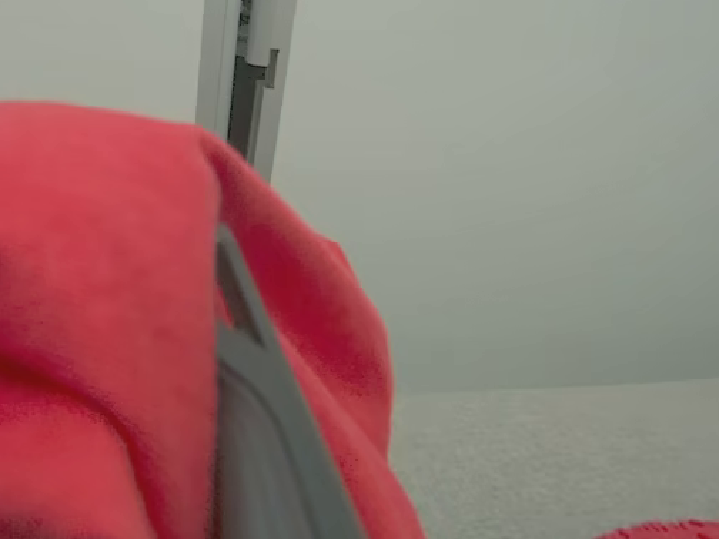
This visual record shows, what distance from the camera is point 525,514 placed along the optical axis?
0.357 metres

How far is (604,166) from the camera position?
2.593ft

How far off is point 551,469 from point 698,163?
1.854 ft

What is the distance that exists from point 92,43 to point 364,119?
0.838ft

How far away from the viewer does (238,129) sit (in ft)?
1.967

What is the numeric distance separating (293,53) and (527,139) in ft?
0.865

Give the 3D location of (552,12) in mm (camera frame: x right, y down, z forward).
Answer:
(172, -235, 674)

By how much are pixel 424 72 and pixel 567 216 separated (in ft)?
0.815

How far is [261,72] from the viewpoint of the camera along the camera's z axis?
58.5cm

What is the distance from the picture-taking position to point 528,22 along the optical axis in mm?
669

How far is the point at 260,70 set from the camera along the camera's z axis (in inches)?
23.01

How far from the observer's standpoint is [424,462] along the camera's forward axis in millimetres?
383

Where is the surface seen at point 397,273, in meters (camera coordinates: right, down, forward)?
(0.035, 0.003, 0.749)

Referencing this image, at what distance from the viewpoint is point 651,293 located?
0.915m

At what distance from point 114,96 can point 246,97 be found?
11.5cm

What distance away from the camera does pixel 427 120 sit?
2.211ft

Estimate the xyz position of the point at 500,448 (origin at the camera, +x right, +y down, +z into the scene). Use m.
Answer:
(0.070, 0.093, 0.405)

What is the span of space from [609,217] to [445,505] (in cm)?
55.0
